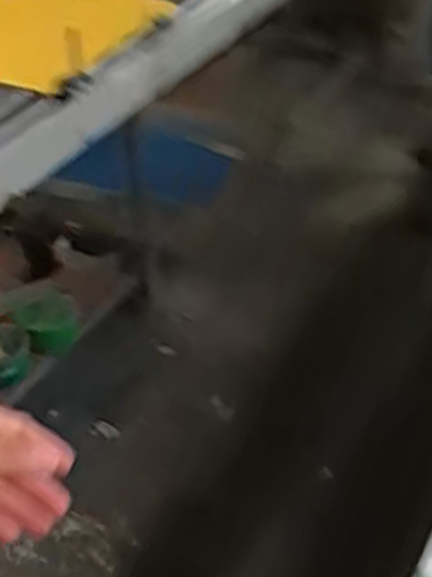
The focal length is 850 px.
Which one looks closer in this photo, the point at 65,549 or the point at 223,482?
the point at 65,549

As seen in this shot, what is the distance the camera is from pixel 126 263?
2.218m

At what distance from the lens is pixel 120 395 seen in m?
2.032

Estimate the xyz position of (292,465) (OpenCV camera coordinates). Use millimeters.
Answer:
(175, 410, 1954)

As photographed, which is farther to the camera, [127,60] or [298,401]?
[298,401]

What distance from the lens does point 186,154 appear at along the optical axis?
2.029 metres

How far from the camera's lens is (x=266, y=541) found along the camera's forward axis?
5.998ft

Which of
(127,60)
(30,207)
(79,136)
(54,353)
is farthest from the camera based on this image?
(30,207)

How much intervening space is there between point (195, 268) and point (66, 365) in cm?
42.2

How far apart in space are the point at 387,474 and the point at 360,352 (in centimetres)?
30.1

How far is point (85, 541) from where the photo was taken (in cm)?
167.5

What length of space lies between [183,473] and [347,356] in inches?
19.45

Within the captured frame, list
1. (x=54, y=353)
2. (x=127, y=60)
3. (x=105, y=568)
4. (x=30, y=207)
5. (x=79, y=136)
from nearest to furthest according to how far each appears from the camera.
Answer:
1. (x=79, y=136)
2. (x=127, y=60)
3. (x=105, y=568)
4. (x=54, y=353)
5. (x=30, y=207)

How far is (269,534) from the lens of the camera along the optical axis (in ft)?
6.032

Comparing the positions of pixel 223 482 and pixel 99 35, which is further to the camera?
pixel 223 482

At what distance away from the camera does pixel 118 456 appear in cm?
191.3

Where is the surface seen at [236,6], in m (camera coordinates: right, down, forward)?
(0.040, -0.560, 1.738)

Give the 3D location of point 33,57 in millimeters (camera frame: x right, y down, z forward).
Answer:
(-387, -487, 1814)

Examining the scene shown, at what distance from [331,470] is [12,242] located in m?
0.968

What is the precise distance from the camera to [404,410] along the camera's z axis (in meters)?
1.966

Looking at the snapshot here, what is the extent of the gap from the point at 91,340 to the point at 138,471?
36.6cm

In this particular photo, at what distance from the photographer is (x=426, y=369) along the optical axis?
1.937 meters

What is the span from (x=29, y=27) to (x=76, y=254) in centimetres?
61.5
